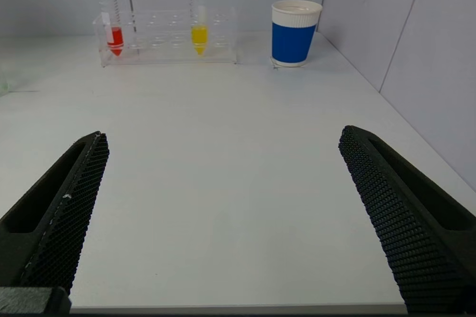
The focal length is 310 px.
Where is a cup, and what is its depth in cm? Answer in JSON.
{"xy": [296, 13], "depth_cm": 45.9}
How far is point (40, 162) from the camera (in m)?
0.341
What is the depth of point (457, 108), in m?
0.315
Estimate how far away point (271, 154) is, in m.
0.342
